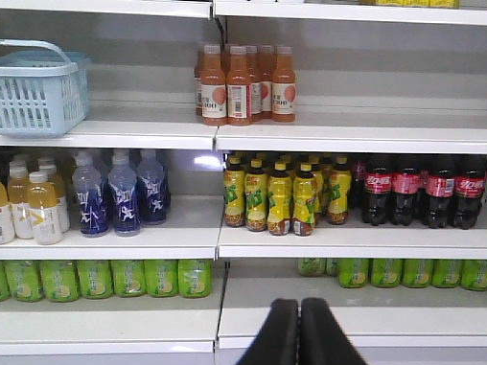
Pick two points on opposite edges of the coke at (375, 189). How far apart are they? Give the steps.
True size ≈ 7.2 cm
Edges: (364, 188), (389, 191)
Size in the image = √((389 - 364)² + (191 - 188)²) = 25 px
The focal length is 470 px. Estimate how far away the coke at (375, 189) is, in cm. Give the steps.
Distance = focal length · true size / size in the image = 470 · 7.2 / 25 = 135.4 cm
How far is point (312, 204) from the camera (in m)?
1.31
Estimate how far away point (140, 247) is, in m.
1.25
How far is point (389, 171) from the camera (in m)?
1.37
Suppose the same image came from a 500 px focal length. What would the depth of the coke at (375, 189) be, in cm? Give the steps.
Distance = focal length · true size / size in the image = 500 · 7.2 / 25 = 144.0 cm
